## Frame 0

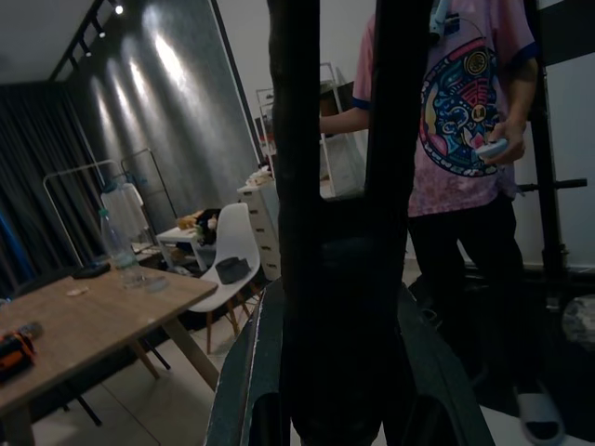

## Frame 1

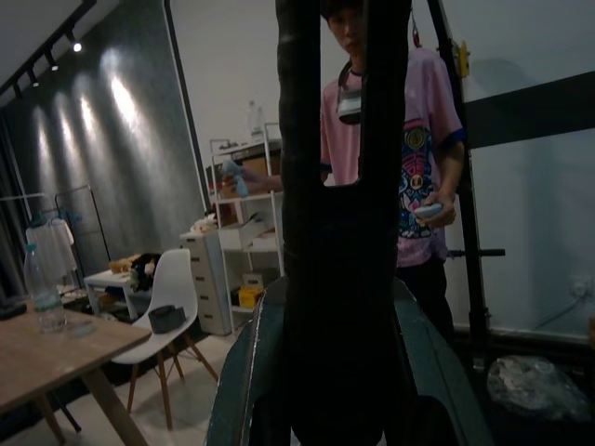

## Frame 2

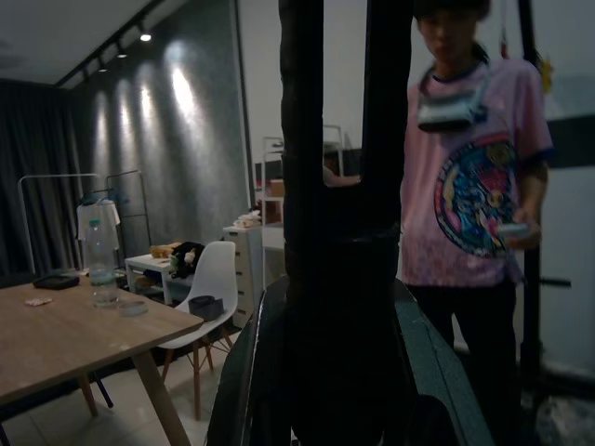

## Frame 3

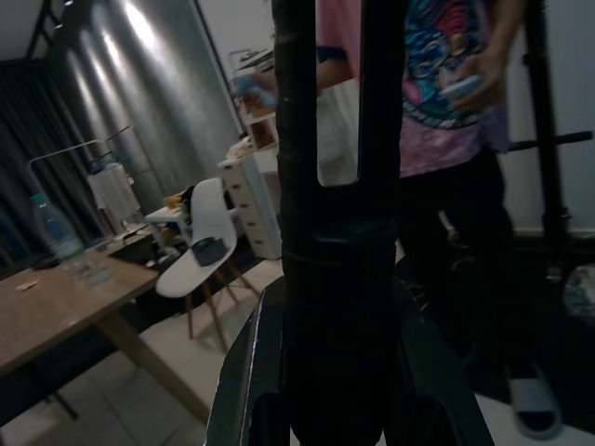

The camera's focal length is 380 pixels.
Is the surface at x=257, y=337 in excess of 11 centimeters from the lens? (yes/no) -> no
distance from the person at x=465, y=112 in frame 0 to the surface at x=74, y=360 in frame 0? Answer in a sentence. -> distance from the person at x=465, y=112 in frame 0 to the surface at x=74, y=360 in frame 0 is roughly 115 centimeters
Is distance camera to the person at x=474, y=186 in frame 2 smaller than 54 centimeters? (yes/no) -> no
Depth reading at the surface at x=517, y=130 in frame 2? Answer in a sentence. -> The depth of the surface at x=517, y=130 in frame 2 is 102 centimeters.
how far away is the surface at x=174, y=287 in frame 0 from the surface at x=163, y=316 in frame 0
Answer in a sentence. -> The distance from the surface at x=163, y=316 in frame 0 to the surface at x=174, y=287 in frame 0 is 21 centimeters.
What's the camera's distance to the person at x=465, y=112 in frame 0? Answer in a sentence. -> The estimated depth of the person at x=465, y=112 in frame 0 from the camera is 100 centimeters.
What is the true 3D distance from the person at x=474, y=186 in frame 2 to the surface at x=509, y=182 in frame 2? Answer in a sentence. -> The distance of the person at x=474, y=186 in frame 2 from the surface at x=509, y=182 in frame 2 is about 9 centimeters.
